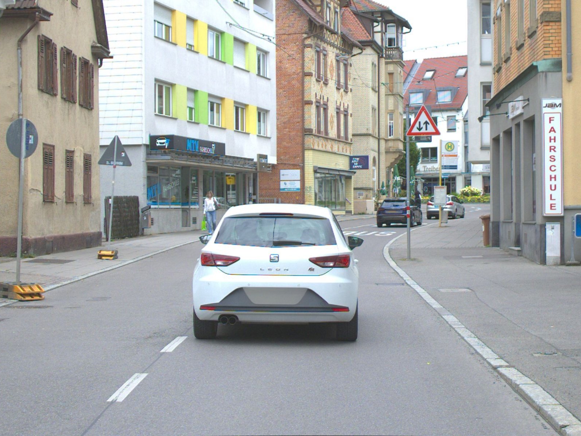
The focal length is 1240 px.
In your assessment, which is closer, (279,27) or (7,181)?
(7,181)

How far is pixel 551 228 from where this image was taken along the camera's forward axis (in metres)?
26.6

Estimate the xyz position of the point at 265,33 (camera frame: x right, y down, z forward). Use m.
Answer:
(-1.24, -9.11, 61.77)

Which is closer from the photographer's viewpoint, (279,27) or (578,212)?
(578,212)

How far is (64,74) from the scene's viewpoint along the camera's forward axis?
32.0 m

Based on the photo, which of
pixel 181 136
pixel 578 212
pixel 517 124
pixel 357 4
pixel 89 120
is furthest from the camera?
pixel 357 4

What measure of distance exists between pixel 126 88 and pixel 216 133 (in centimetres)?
756

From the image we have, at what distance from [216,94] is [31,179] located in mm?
25190

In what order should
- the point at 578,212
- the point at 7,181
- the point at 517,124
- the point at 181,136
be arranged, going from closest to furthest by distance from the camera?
the point at 7,181
the point at 578,212
the point at 517,124
the point at 181,136

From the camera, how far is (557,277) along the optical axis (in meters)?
23.1

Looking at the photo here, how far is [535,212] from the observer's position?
29483mm

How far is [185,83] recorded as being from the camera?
2005 inches

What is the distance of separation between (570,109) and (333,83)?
159 feet

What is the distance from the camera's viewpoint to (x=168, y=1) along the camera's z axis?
48898 millimetres

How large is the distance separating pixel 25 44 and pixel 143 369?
20156 mm

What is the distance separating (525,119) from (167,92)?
21.3 meters

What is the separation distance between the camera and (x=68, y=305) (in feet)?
58.9

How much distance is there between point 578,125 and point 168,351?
16471 mm

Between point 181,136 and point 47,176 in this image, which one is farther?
point 181,136

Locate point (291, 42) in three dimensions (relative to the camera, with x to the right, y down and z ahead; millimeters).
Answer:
(63, -10159, 72475)

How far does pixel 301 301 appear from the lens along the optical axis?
39.9ft

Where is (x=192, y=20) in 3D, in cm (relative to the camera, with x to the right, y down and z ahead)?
(-404, -810, 5145)

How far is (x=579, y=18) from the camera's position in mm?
26592
